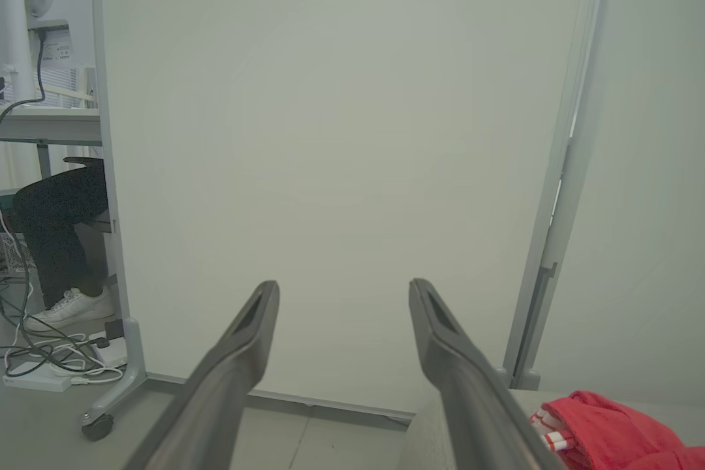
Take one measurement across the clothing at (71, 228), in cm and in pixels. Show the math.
Physical span ≈ 40.1 cm
Edges: (54, 175), (87, 275)
Span in the image = √((87 - 54)² + (275 - 175)²) = 105 px
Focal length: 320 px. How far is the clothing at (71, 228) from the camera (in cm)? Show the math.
Distance from the camera = focal length × physical span / span in the image = 320 × 40.1 / 105 = 122.2 cm
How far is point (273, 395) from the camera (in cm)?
82.4
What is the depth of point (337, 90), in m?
0.616
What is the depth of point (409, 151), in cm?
63.3
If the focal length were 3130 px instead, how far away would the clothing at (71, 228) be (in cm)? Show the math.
Distance from the camera = focal length × physical span / span in the image = 3130 × 40.1 / 105 = 1195.4 cm
